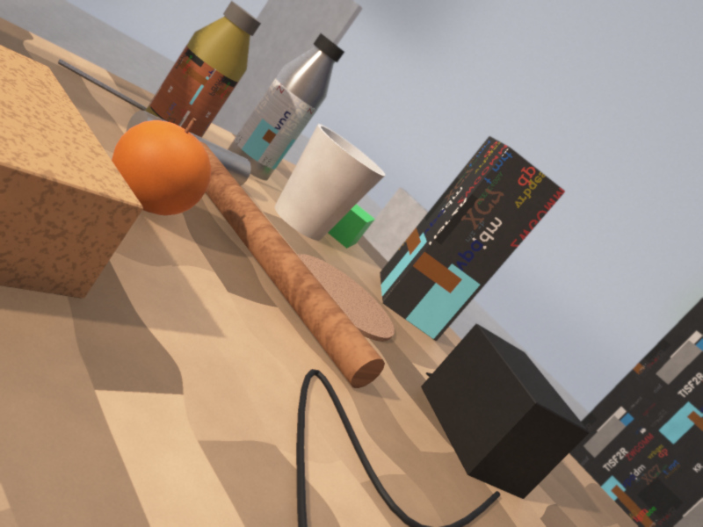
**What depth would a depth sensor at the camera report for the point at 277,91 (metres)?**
0.628 metres

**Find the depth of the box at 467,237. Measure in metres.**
0.553 metres

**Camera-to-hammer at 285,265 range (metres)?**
0.426 metres

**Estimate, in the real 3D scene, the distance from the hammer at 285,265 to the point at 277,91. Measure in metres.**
0.266 metres

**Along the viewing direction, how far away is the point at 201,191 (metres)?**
0.396 metres

